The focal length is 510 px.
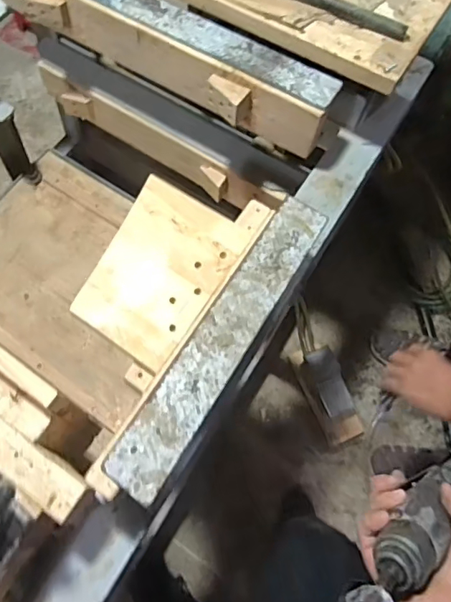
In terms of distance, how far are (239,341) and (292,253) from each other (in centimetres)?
13.3

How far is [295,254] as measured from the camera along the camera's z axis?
644 mm

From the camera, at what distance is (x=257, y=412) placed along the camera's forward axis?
1.402 m

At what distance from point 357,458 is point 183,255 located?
0.907 metres

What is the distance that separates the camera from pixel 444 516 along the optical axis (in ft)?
1.672

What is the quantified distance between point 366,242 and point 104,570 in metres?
1.166

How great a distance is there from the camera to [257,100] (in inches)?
29.84

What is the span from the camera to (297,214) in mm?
662

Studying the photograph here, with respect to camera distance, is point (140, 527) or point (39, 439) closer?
point (39, 439)

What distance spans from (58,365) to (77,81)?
2.086 feet

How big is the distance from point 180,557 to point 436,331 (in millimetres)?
874

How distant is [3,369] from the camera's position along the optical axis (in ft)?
1.831

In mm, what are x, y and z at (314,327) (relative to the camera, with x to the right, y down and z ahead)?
(243, 63, 1475)

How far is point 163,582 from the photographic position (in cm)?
122.6

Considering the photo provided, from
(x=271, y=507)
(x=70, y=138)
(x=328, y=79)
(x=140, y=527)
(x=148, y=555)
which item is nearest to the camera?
(x=140, y=527)

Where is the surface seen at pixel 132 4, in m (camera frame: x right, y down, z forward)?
(-0.152, -0.486, 0.760)

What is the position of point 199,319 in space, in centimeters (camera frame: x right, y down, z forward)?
(-3.2, 1.9, 61.6)

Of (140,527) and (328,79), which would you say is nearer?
(140,527)

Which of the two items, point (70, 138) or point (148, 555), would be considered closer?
point (148, 555)

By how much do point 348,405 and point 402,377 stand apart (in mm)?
537

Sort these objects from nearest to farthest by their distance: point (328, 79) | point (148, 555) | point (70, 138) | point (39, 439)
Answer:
1. point (39, 439)
2. point (328, 79)
3. point (148, 555)
4. point (70, 138)

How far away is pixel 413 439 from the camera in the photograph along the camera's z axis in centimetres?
139.3

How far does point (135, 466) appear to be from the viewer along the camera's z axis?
0.552 meters
